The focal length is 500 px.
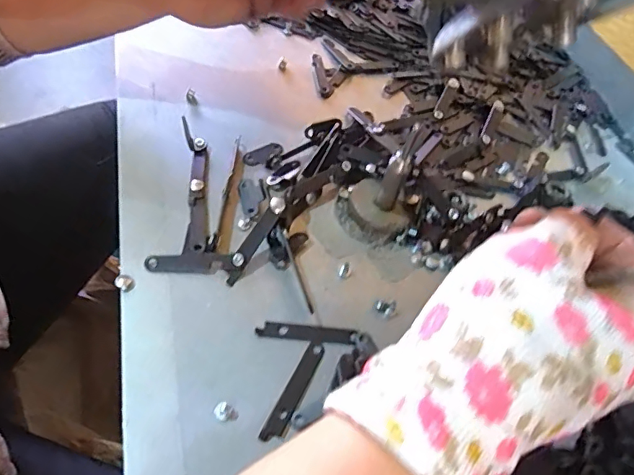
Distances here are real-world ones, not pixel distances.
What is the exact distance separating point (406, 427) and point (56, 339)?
0.542 metres

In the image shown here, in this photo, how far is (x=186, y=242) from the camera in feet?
0.888

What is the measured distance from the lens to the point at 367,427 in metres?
0.144

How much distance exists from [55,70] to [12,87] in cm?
13.3

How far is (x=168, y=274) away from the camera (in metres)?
0.261

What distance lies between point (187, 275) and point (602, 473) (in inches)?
8.52

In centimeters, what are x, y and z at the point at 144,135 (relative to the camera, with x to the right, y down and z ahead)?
(-11.2, -6.6, 31.9)

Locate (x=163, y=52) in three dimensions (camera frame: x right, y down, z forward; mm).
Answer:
(-117, -141, 375)

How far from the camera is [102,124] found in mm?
541

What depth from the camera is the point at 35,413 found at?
472 mm

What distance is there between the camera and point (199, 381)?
0.230 meters

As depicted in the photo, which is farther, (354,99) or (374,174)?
(354,99)

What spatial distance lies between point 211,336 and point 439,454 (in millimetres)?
138

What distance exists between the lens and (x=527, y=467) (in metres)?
0.225

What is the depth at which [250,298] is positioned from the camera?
0.858 ft

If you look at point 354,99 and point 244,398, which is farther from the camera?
point 354,99

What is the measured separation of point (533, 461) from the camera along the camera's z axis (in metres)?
0.226

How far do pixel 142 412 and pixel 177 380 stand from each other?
0.020 meters

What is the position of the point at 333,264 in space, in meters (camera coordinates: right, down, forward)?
(0.009, 0.015, 0.284)

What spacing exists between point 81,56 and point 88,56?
0.020m

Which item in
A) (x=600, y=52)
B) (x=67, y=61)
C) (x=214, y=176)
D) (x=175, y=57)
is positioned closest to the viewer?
(x=214, y=176)

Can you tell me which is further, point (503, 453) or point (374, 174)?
point (374, 174)

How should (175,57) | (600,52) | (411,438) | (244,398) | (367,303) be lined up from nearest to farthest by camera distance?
1. (411,438)
2. (244,398)
3. (367,303)
4. (175,57)
5. (600,52)
